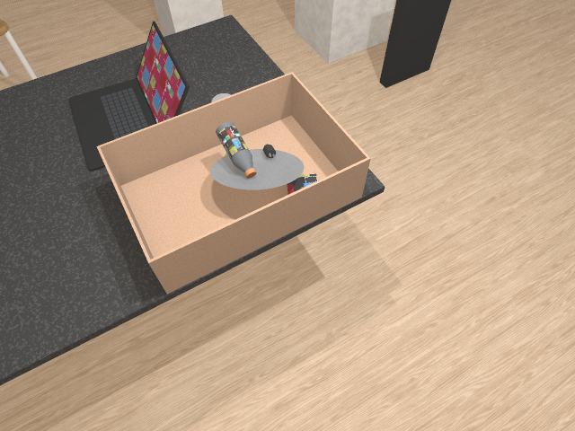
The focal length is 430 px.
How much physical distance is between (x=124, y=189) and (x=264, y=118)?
482mm

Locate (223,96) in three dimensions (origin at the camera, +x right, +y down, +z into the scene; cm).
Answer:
(-19.9, -36.8, 133.3)

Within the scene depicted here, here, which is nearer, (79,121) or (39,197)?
(39,197)

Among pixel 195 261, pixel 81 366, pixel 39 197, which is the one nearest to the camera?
pixel 195 261

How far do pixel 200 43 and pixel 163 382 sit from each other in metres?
1.286

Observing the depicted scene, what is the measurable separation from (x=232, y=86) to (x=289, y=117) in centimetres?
25.7

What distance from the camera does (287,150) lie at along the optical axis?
1351 mm

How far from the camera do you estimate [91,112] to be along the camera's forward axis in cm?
143.9

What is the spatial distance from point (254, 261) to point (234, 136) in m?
0.794

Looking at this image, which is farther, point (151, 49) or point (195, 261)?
point (151, 49)

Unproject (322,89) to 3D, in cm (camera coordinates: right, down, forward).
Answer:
(20.4, -72.4, 247.4)

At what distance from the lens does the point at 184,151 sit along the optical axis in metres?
1.308

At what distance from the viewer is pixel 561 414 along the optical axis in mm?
1518

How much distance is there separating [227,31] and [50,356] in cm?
130.4

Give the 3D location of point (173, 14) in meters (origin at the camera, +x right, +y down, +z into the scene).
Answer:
(-0.619, -1.094, 2.349)

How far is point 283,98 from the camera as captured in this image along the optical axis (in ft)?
4.455

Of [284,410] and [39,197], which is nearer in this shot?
[39,197]

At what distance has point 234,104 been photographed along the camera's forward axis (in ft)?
4.176

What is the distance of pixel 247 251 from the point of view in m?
1.141

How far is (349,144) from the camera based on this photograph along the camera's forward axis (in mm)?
1162

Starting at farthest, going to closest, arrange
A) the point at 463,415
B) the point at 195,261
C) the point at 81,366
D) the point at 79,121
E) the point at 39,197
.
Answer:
1. the point at 81,366
2. the point at 463,415
3. the point at 79,121
4. the point at 39,197
5. the point at 195,261

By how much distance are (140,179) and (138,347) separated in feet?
2.403

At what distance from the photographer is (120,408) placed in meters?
1.541
